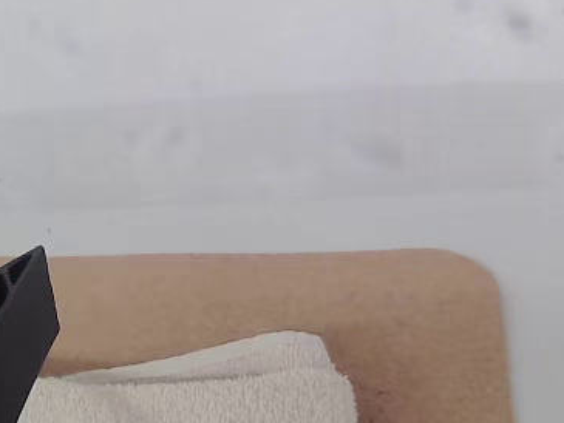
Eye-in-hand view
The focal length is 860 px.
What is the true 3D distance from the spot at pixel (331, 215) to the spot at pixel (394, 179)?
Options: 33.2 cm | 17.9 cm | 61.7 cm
33.2 cm
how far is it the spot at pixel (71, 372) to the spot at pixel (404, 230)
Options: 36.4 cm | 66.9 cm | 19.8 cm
19.8 cm
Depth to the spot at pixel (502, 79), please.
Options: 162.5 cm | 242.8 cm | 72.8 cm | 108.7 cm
72.8 cm
